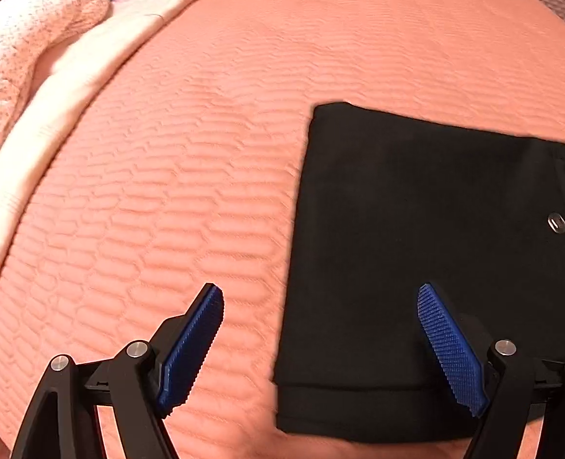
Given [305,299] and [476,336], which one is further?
[305,299]

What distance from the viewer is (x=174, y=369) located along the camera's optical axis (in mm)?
75

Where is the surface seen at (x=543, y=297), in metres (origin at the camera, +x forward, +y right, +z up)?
(0.156, 0.187, -0.055)

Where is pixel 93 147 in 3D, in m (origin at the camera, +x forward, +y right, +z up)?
(0.400, -0.306, 0.122)

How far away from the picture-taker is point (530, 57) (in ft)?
1.097

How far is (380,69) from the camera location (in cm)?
35.6

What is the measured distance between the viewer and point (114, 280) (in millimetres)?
268

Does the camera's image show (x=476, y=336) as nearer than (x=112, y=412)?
Yes

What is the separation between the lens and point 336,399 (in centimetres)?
15.8

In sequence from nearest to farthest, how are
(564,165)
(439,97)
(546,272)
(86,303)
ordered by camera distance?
(546,272), (564,165), (86,303), (439,97)

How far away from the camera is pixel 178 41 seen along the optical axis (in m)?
0.546

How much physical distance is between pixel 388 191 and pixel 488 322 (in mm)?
124

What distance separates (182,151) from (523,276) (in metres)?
0.364

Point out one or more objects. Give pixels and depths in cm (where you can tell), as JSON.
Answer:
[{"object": "speckled pink pillow", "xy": [13, 61]}, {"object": "pale pink blanket", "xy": [52, 115]}, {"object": "black pants", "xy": [456, 251], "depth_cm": 18.4}, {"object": "salmon quilted bedspread", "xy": [184, 193], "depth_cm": 30.5}]

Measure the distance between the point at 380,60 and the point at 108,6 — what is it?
1037mm

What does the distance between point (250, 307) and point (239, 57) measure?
40.2 centimetres

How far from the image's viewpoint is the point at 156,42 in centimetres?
57.7

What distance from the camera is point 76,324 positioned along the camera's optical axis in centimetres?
25.1
